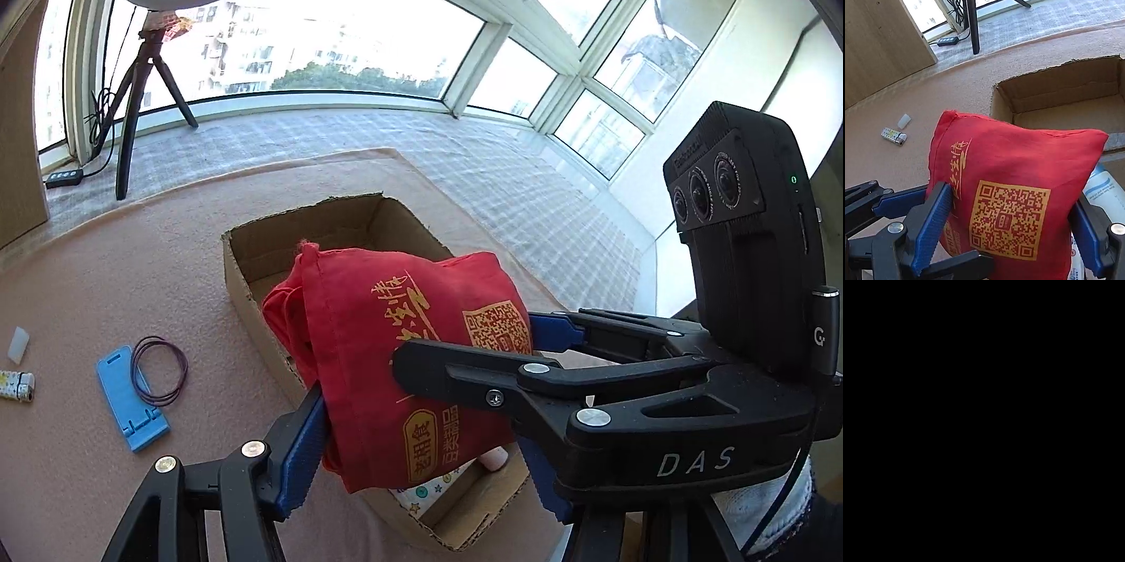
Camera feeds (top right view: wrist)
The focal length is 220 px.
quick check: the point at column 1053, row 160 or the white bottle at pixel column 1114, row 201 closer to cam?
the point at column 1053, row 160
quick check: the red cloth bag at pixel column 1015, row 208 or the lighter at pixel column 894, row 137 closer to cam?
the red cloth bag
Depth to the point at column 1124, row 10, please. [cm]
about 32.0cm
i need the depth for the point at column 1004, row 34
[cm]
about 43.3cm
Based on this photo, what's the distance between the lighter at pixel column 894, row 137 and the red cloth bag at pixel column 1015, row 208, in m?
about 0.356m
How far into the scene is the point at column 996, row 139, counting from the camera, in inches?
about 4.7in
